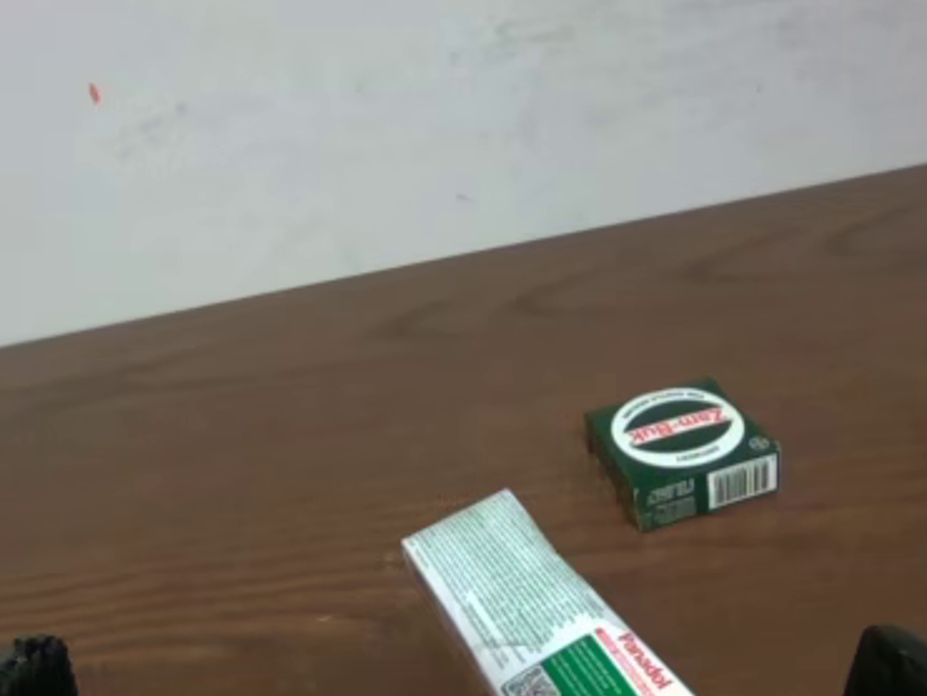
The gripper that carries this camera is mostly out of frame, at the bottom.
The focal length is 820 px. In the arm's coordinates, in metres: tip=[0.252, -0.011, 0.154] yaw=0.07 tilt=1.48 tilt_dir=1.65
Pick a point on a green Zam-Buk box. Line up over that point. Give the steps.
Green Zam-Buk box: at (690, 456)
Going straight down, the gripper lands: below the image
Offset right in the image ≈ 0.082 m
Offset up in the image ≈ 0.207 m
Image right, in the arm's axes = (cos(yaw), sin(yaw)) = (cos(0.07), sin(0.07)) = (0.998, 0.070)
Image up, in the arm's axes = (-sin(yaw), cos(yaw)) = (-0.070, 0.998)
Move = offset right * image right + offset up * image up = 0.082 * (0.998, 0.070) + 0.207 * (-0.070, 0.998) = (0.067, 0.212) m
New position = tip + move = (0.252, -0.011) + (0.067, 0.212) = (0.319, 0.201) m
Distance to move = sqrt(0.067^2 + 0.212^2) = 0.222 m
Already lined up (within 0.02 m)? 0.222 >= 0.02, so no
